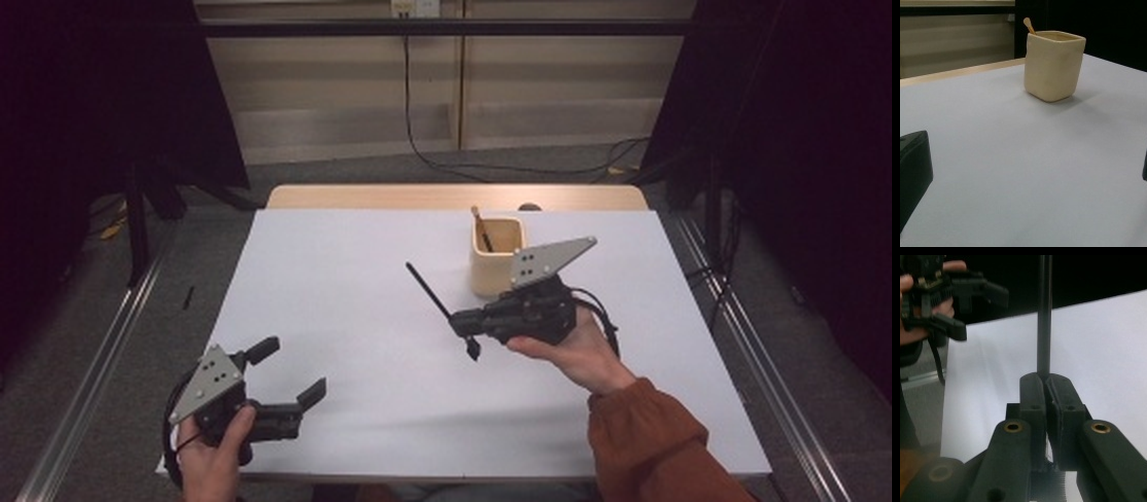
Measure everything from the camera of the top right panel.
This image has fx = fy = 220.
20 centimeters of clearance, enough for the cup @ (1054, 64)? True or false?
True.

